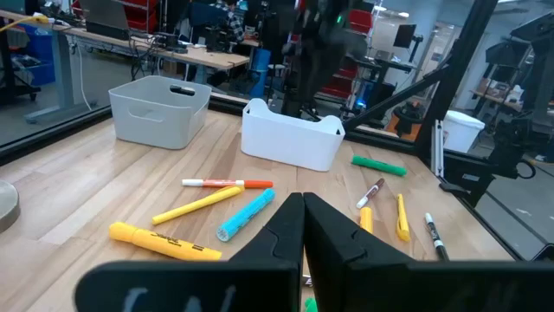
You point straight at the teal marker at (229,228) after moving 6.8 centimetres to the left and 13.1 centimetres down.
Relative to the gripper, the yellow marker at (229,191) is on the left.
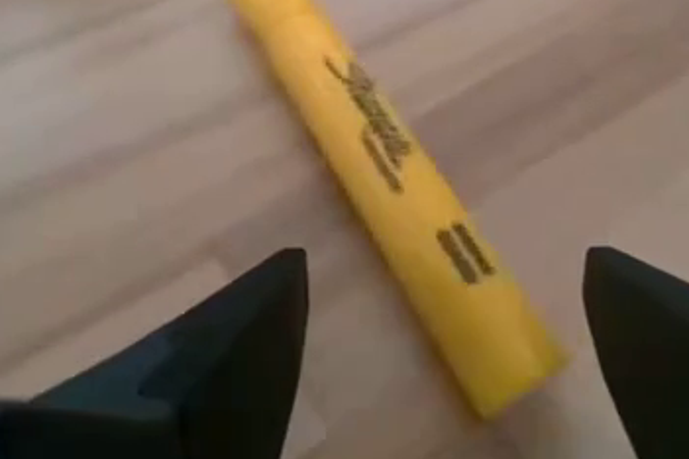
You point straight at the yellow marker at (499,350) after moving 0.8 centimetres to the right and 0.9 centimetres down.
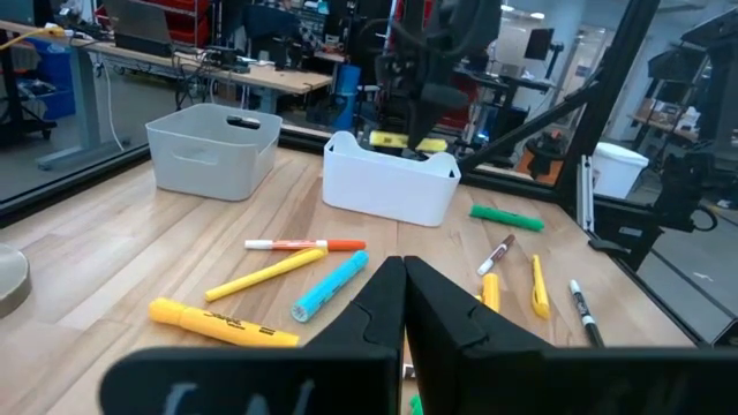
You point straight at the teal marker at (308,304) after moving 6.6 centimetres to the left and 13.2 centimetres down.
